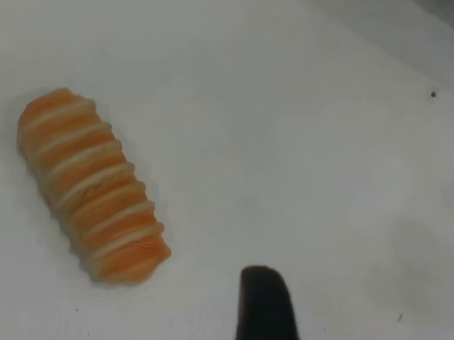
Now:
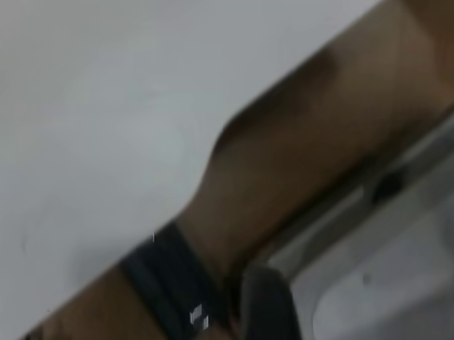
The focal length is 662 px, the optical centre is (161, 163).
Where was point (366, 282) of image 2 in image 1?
out of view
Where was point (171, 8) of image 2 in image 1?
out of view
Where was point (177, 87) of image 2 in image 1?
out of view
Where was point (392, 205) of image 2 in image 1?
out of view
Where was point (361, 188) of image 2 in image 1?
out of view
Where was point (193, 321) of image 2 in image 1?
out of view
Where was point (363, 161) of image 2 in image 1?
out of view
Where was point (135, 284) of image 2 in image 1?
out of view
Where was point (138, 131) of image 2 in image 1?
out of view
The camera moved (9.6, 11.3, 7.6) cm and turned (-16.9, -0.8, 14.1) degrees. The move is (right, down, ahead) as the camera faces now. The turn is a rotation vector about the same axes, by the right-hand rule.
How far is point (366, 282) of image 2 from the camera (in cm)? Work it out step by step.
Same point in image 1: out of view, so can't triangulate
Estimated depth ≈ 93.7 cm
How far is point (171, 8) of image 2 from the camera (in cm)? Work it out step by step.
Same point in image 1: out of view, so can't triangulate
Estimated depth ≈ 39.2 cm
